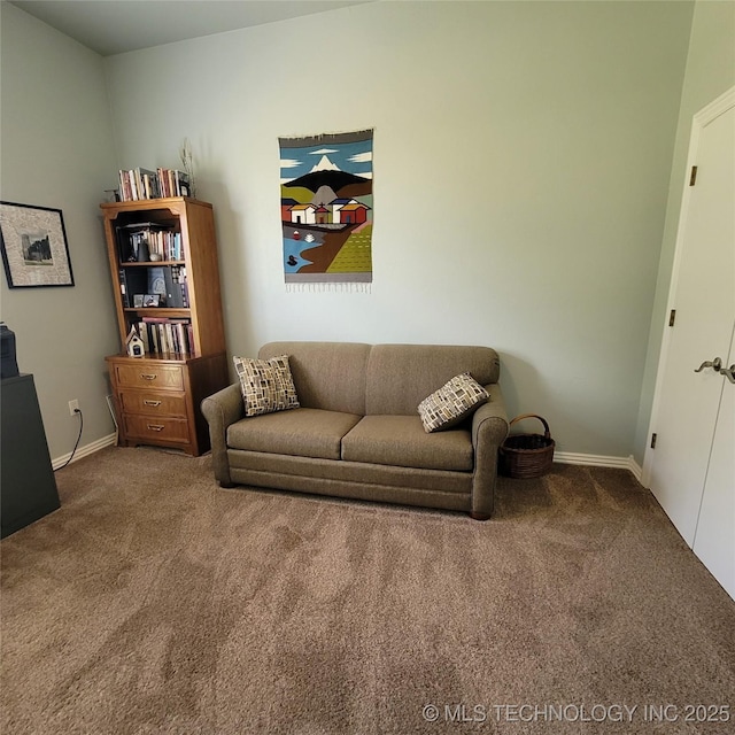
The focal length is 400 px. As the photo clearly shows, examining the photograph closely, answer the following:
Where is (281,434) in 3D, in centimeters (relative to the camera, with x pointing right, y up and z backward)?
(-51, -40, -237)

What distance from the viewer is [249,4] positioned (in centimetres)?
252

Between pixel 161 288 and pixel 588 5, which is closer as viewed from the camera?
pixel 588 5

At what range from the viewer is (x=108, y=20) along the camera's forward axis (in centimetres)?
266

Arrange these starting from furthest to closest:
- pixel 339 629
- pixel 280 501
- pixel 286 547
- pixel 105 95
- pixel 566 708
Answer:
pixel 105 95 > pixel 280 501 > pixel 286 547 > pixel 339 629 > pixel 566 708

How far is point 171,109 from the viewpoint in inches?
121

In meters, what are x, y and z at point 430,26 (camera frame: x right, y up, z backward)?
(0.39, 2.14, -2.49)

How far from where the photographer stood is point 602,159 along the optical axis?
240cm

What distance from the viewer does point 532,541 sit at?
200 cm

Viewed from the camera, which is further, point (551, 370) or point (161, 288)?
point (161, 288)

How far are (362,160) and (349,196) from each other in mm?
254

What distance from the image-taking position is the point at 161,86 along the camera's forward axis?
3047 mm

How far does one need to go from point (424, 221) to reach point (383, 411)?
1344 mm

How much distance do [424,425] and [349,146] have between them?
78.1 inches

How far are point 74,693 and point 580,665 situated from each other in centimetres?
169

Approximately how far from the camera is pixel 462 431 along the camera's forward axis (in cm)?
232

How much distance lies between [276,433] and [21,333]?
6.20ft

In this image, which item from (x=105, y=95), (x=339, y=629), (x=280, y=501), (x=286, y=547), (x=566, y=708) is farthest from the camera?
(x=105, y=95)

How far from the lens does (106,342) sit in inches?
128

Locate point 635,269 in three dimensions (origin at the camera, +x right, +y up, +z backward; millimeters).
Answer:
(1681, 616, -2482)

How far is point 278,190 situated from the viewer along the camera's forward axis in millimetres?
2959

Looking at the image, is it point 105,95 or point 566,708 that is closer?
point 566,708

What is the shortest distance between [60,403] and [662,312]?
4097mm
